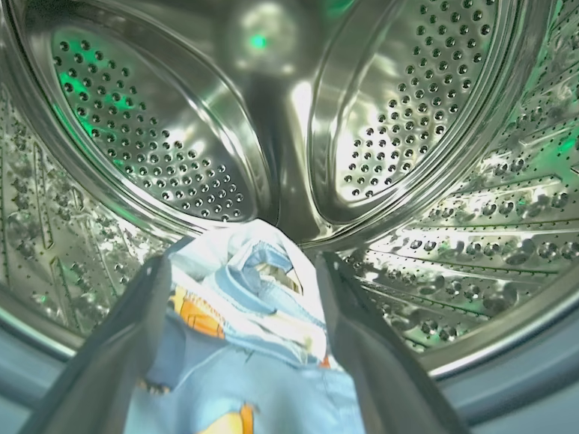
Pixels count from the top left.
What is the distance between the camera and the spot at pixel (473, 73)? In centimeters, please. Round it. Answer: Approximately 36 cm
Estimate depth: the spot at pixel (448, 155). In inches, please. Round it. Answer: Approximately 15 in
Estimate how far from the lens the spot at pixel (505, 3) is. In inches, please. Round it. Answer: Approximately 13 in
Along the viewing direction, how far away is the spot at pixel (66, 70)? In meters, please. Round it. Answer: Approximately 0.32 m
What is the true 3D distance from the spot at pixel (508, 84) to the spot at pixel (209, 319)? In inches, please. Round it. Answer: Approximately 14 in
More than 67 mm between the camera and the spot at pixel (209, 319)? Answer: Yes
